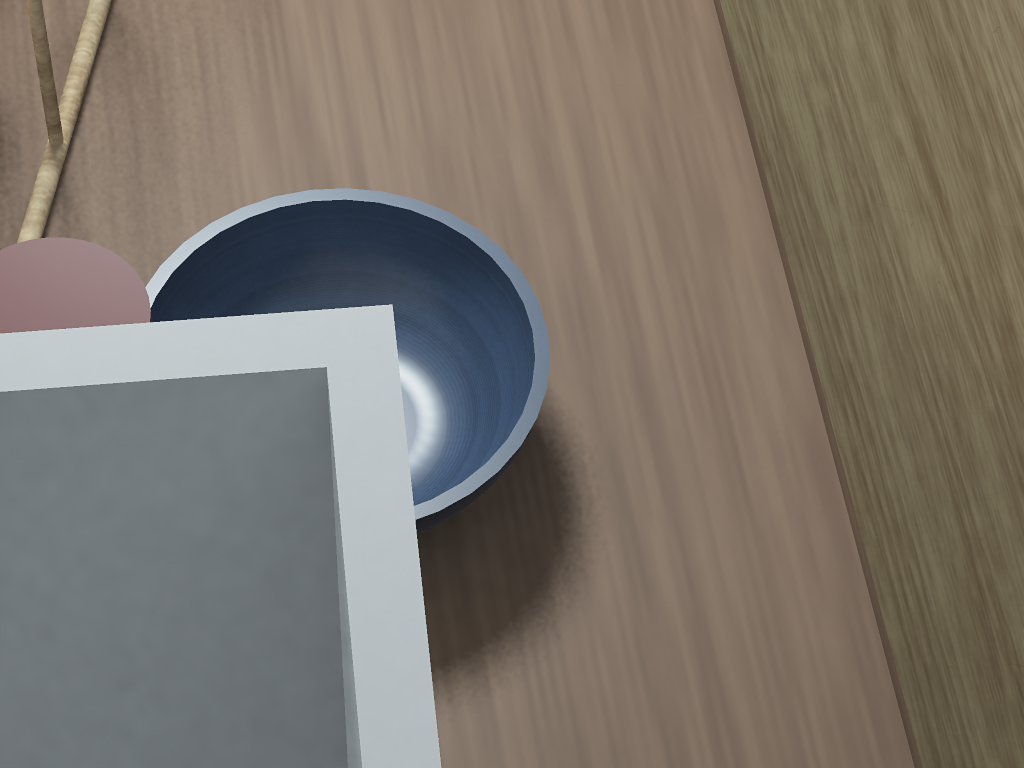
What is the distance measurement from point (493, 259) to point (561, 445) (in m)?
0.04

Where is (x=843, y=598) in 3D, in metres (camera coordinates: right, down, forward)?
(0.066, 0.042, 0.603)

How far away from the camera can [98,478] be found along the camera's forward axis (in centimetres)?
37.6

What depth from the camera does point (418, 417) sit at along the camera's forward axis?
2.038 ft

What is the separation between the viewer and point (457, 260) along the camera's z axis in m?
0.62

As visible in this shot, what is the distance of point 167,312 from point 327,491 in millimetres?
235

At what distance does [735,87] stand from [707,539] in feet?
0.39

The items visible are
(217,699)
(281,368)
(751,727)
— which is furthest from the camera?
(751,727)

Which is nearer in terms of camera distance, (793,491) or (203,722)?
(203,722)

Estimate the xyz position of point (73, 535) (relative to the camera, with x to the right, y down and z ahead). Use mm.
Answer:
(-55, 19, 386)

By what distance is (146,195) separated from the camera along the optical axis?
2.161 feet

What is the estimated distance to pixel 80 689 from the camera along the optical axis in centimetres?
41.7

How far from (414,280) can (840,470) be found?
0.10 m

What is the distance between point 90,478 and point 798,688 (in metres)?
0.24

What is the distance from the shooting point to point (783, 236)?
1.71 metres

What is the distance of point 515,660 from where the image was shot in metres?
0.59

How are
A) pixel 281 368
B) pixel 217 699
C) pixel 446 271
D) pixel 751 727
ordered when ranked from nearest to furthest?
pixel 281 368 < pixel 217 699 < pixel 751 727 < pixel 446 271

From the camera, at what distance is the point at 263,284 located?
0.63 m

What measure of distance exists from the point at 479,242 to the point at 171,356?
0.846 feet

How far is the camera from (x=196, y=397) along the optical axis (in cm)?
36.4

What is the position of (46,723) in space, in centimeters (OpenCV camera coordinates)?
(-6.5, 4.7, 42.4)

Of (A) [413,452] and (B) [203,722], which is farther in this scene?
(A) [413,452]
